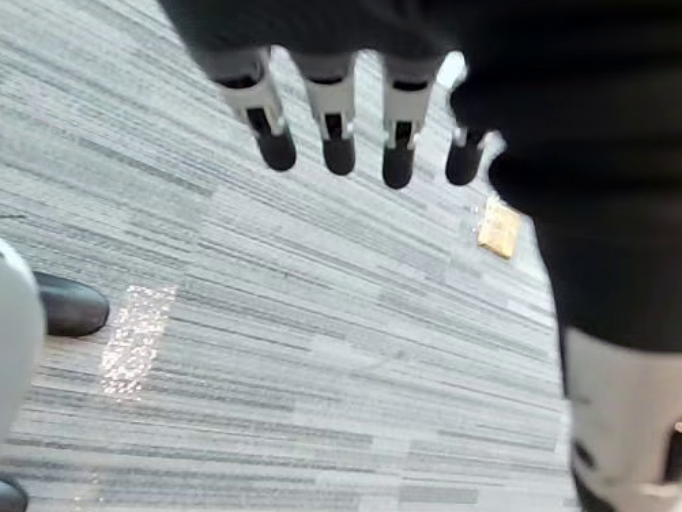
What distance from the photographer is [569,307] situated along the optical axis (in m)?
0.07

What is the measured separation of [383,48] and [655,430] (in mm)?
92

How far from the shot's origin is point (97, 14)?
0.57 meters

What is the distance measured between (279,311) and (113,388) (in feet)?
0.76

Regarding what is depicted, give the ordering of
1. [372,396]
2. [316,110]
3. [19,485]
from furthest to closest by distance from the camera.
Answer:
[372,396] > [19,485] > [316,110]

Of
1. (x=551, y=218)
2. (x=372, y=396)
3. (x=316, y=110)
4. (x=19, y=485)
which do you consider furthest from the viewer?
(x=372, y=396)

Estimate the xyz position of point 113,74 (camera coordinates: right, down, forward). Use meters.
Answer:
(-0.295, -0.238, 0.571)

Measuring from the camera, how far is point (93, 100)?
1.832 feet

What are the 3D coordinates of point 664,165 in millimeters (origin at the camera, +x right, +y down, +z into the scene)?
(41, -12, 49)

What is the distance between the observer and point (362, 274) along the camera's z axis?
72.9cm

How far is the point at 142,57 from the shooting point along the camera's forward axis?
588 millimetres

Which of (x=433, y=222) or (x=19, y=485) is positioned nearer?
(x=19, y=485)

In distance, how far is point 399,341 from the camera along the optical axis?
75.8 centimetres

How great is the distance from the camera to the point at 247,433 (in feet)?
2.03

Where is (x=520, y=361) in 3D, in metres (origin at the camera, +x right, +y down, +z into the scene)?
(0.416, 0.244, 0.910)

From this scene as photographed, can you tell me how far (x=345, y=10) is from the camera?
0.07 metres

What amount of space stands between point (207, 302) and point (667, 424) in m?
0.59

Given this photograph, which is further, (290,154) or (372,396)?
(372,396)

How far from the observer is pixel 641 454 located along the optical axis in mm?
83

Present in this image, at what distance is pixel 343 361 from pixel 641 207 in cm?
67.6

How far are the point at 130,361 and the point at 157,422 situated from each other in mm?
90

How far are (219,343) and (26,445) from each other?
0.23 meters

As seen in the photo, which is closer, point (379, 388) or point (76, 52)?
point (76, 52)
